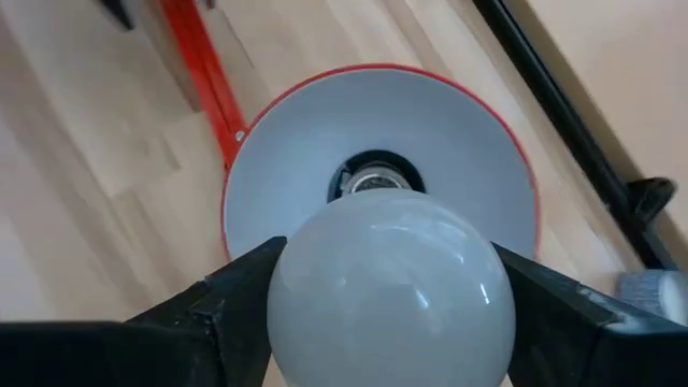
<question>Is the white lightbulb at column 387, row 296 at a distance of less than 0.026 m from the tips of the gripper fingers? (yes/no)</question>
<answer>no</answer>
